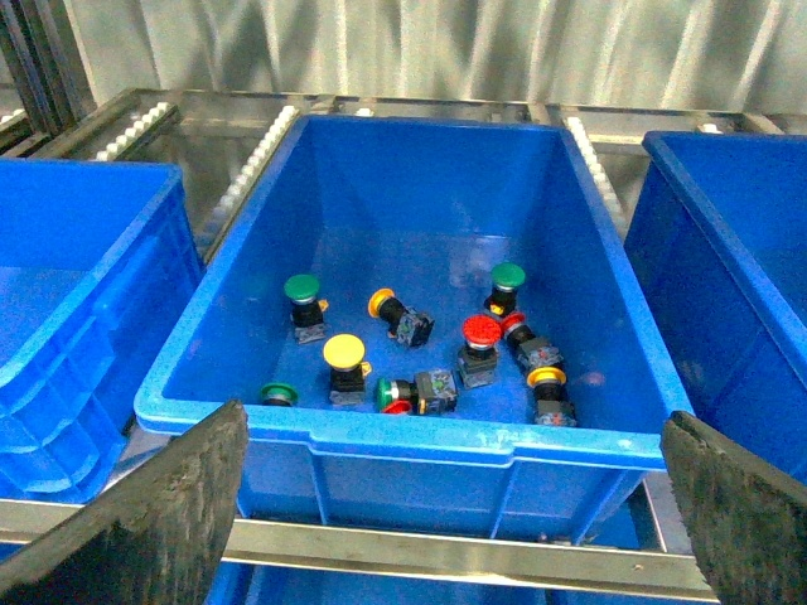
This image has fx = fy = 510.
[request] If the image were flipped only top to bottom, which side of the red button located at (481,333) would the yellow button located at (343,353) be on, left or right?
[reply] Left
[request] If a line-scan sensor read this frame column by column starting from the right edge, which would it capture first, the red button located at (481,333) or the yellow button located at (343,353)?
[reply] The red button
